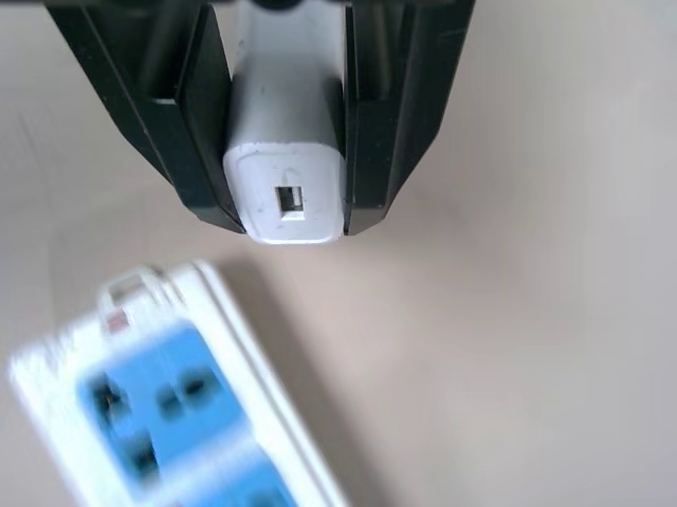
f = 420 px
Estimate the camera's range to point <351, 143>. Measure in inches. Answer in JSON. {"result_in": 2.6}
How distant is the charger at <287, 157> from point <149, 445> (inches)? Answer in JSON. {"result_in": 3.6}
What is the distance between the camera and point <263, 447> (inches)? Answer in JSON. {"result_in": 4.8}
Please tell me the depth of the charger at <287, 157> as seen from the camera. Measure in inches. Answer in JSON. {"result_in": 2.8}
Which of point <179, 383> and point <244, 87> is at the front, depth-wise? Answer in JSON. {"result": "point <244, 87>"}
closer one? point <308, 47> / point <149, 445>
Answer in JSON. {"result": "point <308, 47>"}
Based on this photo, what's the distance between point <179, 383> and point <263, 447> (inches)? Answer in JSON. {"result_in": 1.2}
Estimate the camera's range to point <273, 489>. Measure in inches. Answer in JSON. {"result_in": 4.7}
